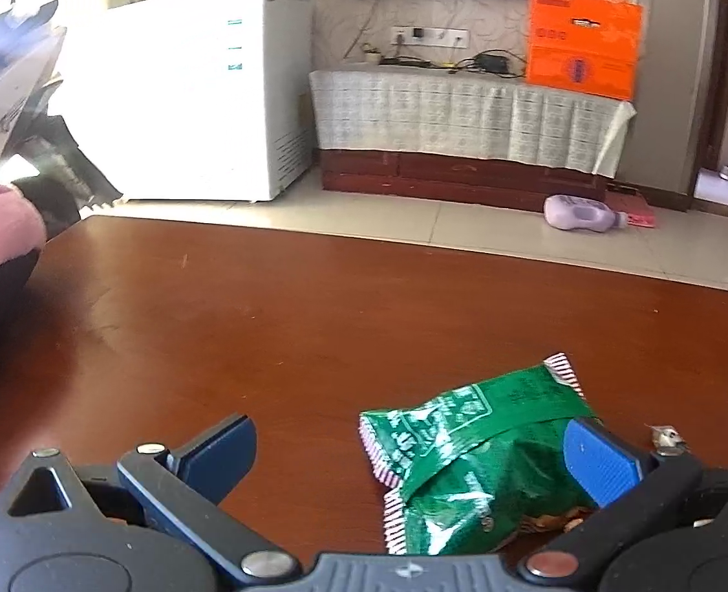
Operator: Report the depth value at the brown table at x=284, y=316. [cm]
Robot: 39.4 cm
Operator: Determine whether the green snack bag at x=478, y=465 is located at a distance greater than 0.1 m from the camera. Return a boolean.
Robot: true
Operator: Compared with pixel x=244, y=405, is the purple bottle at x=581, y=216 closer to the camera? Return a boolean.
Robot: false
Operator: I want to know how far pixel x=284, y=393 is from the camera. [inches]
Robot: 12.4 in
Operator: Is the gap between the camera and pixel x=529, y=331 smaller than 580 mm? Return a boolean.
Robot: true
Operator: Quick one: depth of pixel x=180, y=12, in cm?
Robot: 148.4 cm
